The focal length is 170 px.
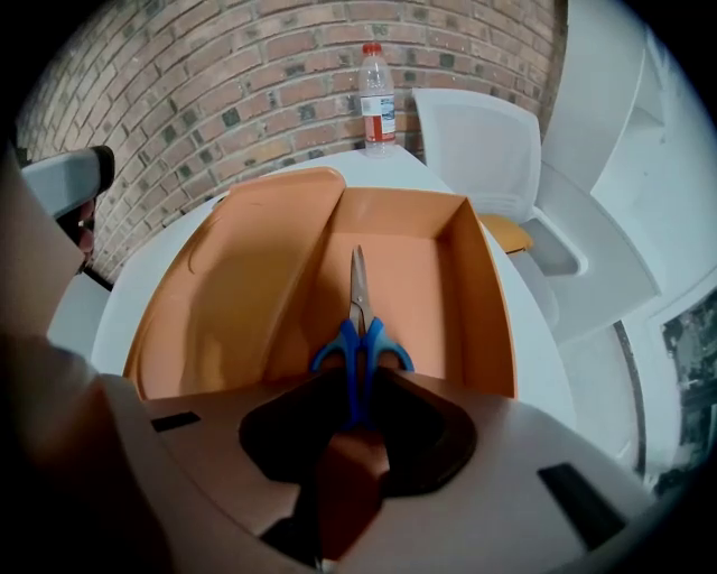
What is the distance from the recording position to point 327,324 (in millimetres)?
140

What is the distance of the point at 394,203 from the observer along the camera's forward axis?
145mm

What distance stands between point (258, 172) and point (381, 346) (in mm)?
539

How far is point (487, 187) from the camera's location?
41.3 centimetres

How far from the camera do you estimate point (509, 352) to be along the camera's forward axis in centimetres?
6.8

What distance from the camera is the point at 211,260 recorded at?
4.10 inches

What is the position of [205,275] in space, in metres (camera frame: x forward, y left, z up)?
(0.098, 0.113, 0.008)

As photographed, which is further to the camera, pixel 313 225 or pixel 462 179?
pixel 462 179

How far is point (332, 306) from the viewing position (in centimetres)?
14.6

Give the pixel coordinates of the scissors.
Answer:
(360, 306)

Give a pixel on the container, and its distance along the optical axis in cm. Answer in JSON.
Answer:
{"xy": [476, 280], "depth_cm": 11.0}

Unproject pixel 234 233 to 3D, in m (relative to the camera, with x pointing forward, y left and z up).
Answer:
(0.114, 0.100, 0.042)

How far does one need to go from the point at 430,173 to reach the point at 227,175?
52.4 cm

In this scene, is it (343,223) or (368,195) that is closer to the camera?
(368,195)

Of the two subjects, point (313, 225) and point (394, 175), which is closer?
point (313, 225)

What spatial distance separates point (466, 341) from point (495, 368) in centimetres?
3.8

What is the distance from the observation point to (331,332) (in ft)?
0.450

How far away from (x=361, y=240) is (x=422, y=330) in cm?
10.9

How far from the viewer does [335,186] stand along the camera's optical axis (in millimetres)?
128
